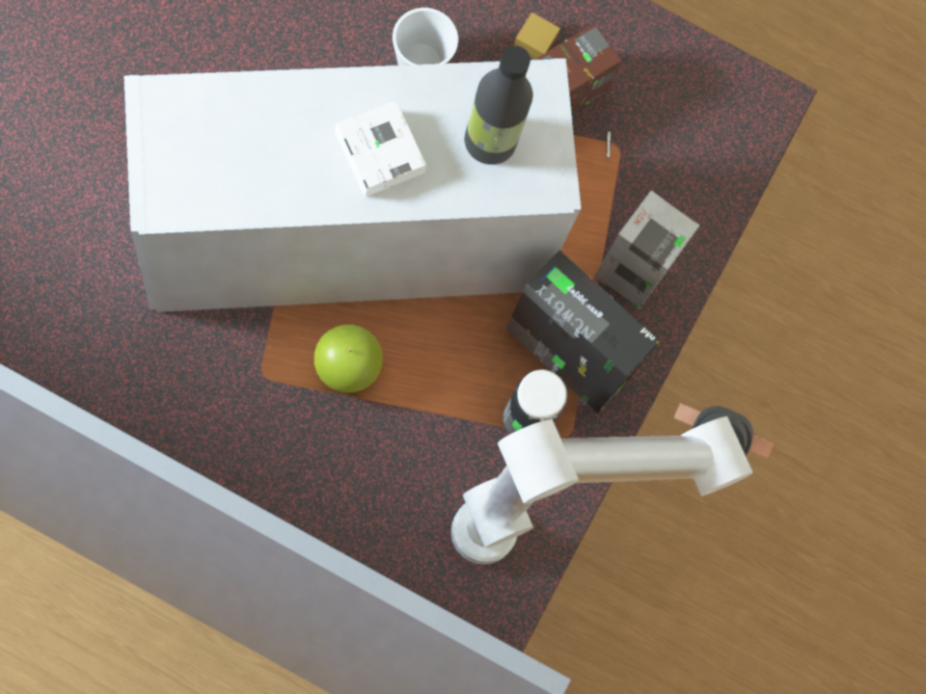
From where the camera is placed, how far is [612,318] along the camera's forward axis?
87.30 inches

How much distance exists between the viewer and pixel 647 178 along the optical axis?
2485 mm

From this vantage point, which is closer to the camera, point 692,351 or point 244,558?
point 244,558

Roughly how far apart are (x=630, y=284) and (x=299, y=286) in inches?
16.35

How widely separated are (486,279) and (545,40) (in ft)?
1.132

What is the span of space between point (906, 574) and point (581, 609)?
21.93 inches

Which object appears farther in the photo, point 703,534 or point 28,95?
point 703,534

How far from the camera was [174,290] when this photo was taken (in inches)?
90.18

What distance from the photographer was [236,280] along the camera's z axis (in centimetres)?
227.3

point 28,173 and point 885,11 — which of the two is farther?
point 885,11

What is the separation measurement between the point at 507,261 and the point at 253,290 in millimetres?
314

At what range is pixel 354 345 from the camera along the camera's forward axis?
91.04 inches

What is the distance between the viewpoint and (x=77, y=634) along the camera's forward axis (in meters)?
3.035

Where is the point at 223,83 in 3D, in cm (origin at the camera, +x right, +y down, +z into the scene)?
(-26.7, -29.4, 211.6)

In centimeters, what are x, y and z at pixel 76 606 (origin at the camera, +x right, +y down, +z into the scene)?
(-62.0, 41.7, 304.6)

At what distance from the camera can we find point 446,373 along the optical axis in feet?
7.855

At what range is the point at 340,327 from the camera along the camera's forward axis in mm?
2334

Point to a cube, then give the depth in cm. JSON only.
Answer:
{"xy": [536, 36], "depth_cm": 247.3}

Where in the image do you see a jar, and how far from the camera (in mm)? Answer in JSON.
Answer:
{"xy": [535, 401], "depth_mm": 2246}
